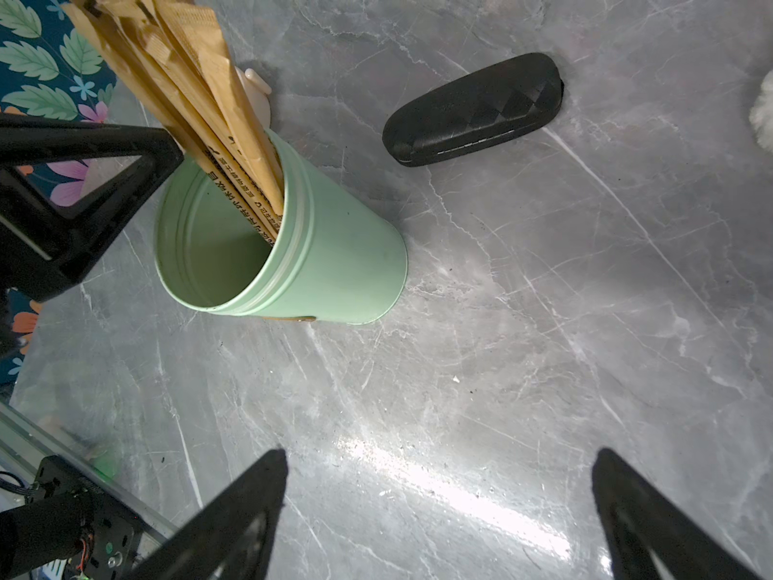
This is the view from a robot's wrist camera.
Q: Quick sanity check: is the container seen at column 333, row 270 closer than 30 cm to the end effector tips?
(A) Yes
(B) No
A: A
